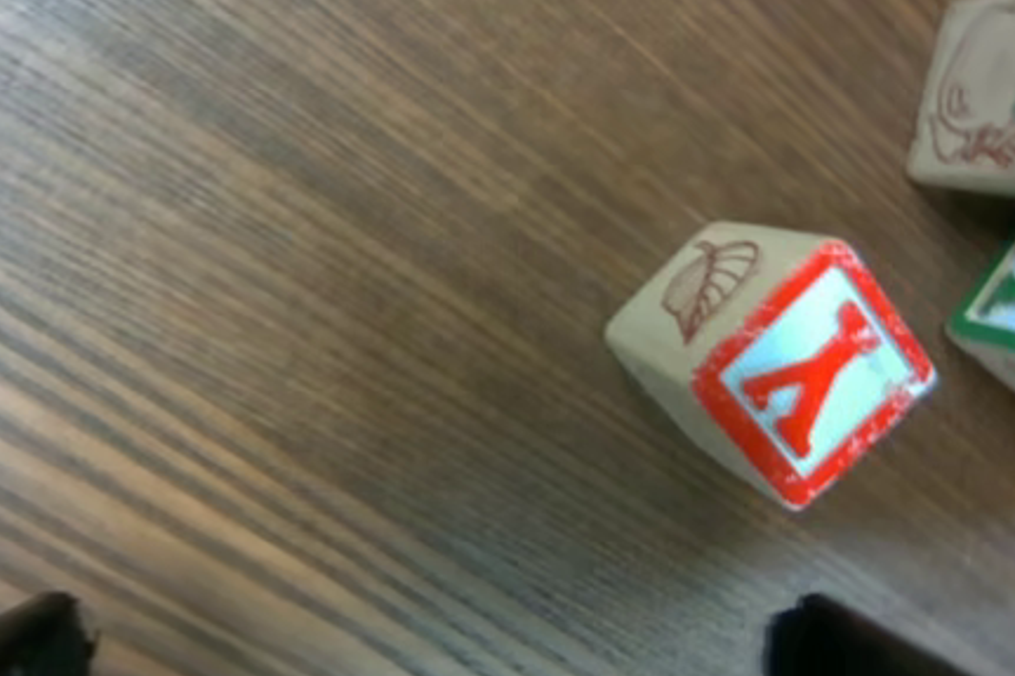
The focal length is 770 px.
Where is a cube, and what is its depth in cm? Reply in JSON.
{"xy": [759, 338], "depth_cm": 10.1}
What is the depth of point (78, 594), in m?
0.13
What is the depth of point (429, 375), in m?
0.13
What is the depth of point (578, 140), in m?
0.12
